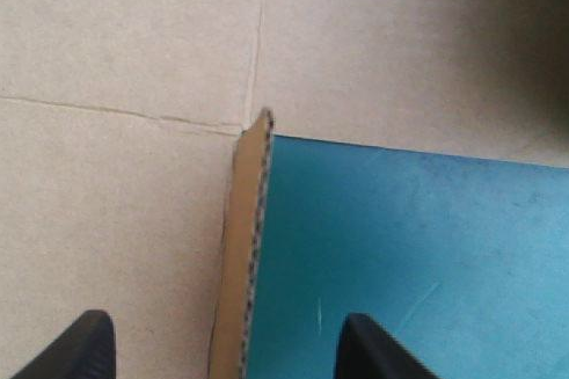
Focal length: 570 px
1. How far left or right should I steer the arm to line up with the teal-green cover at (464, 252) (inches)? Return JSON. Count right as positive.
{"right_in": 3}
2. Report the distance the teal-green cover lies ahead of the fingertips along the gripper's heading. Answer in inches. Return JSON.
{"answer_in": 2}
